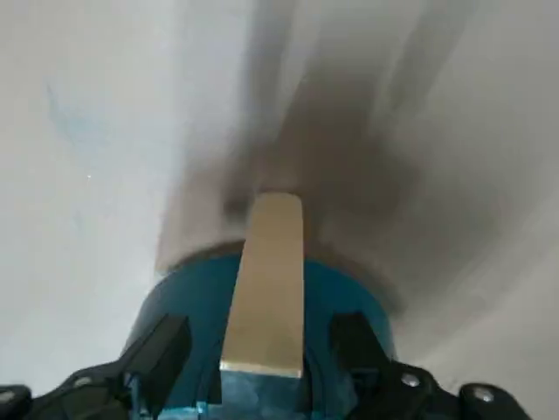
Ranking the surface at (258,268) and the surface at (470,265) by distance from the camera, which comes out farther?
(A) the surface at (470,265)
(B) the surface at (258,268)
(A) the surface at (470,265)
Find the depth of the surface at (80,199).
(A) 17.4 cm
(B) 24.4 cm
(B) 24.4 cm
The surface at (115,326) closer than 14 cm to the lens?
(A) No
(B) Yes
(A) No
how far away is the surface at (214,306) from the camera in this shot
(A) 5.5 cm
(B) 20.7 cm
(C) 10.7 cm
(B) 20.7 cm
Could you tell me how far apart the surface at (258,268) and the surface at (15,68) really are?
(A) 10.2 cm
(B) 17.9 cm
(B) 17.9 cm
Does the surface at (15,68) sit beyond the 10 cm mark from the camera?
(A) Yes
(B) No
(A) Yes
